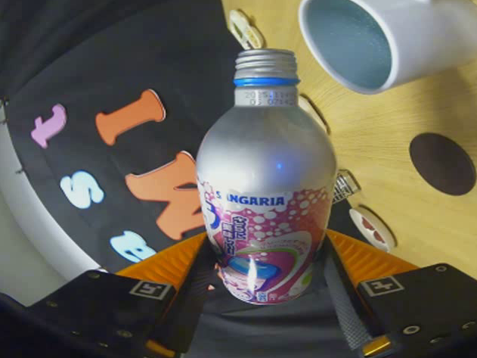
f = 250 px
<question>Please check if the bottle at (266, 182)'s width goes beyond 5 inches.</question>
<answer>No</answer>
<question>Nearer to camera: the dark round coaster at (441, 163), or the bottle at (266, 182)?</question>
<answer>The bottle</answer>
